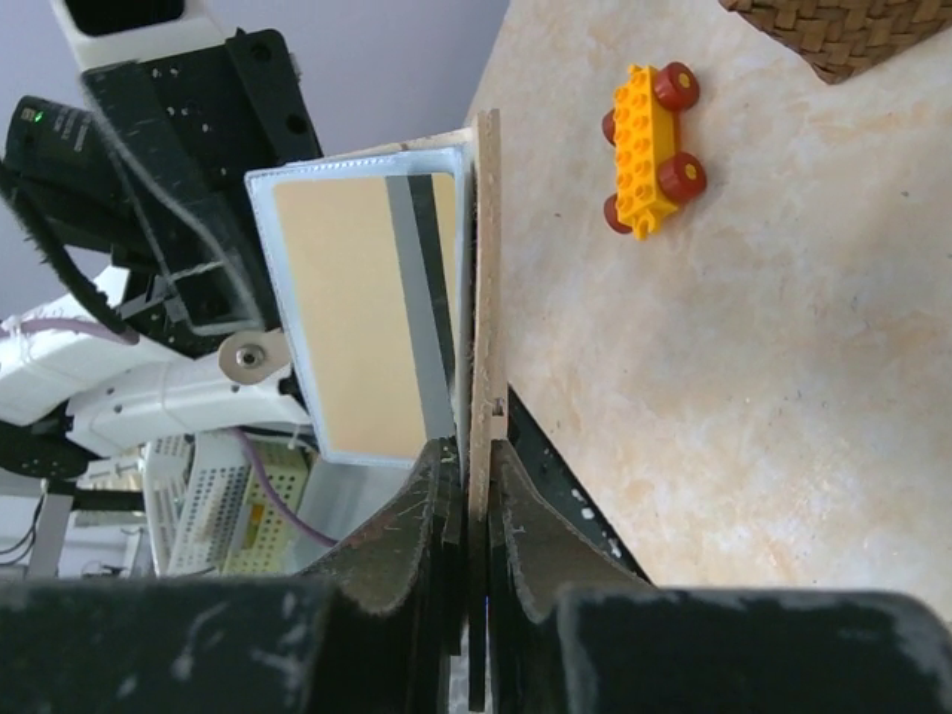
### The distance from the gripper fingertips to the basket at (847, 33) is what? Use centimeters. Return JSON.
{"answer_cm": 25.9}

